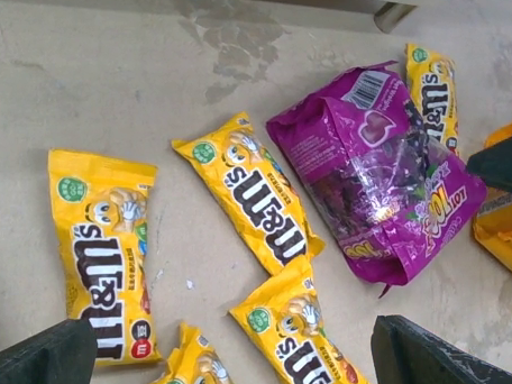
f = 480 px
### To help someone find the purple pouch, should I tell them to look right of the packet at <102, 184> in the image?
yes

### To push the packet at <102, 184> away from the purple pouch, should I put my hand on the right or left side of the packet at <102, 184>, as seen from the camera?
right

